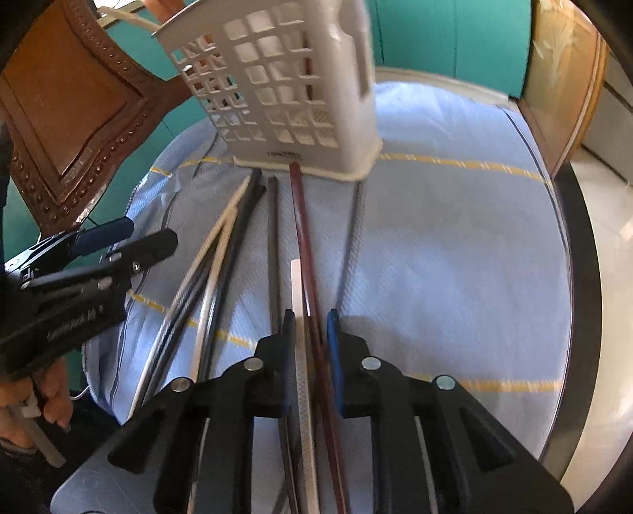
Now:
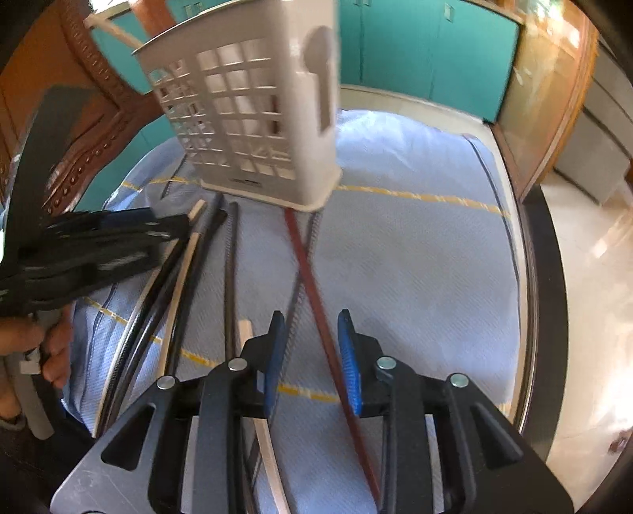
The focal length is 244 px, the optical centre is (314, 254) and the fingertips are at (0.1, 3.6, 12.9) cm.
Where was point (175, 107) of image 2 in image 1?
[203, 83]
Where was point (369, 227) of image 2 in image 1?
[416, 196]
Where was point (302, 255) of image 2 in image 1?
[350, 228]
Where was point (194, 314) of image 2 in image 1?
[234, 294]
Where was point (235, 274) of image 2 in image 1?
[279, 250]
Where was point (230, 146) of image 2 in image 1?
[266, 116]
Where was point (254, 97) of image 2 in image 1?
[289, 62]
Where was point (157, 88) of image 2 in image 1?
[182, 67]
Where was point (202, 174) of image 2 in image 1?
[235, 151]
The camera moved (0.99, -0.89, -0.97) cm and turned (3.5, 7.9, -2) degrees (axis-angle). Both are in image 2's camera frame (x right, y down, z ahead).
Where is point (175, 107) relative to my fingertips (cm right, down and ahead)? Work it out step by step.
Same point in image 1: (203, 83)
Lens distortion: too large to triangulate
Estimated depth ≈ 13.8 cm
Right of the camera ≈ -10.6 cm
Down from the camera ≈ -11.3 cm
Offset = (right, down, depth) - fingertips = (-10.6, -11.3, 13.8) - (0.1, 3.6, 12.9) = (-10.7, -14.9, 0.9) cm
Would closing now pinch that exact spot? no
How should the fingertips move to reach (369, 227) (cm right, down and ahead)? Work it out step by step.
Same point in image 1: (416, 196)
Lens distortion: too large to triangulate
Estimated depth ≈ 17.2 cm
Right of the camera = (x - centre x) * depth / focal length = (369 - 314) * 17.2 / 244 = 3.9 cm
Down from the camera = (y - centre y) * depth / focal length = (227 - 254) * 17.2 / 244 = -1.9 cm
Offset = (right, down, depth) - fingertips = (3.9, -1.9, 17.2) - (0.1, 3.6, 12.9) = (3.8, -5.5, 4.3) cm
Would closing now pinch that exact spot? no
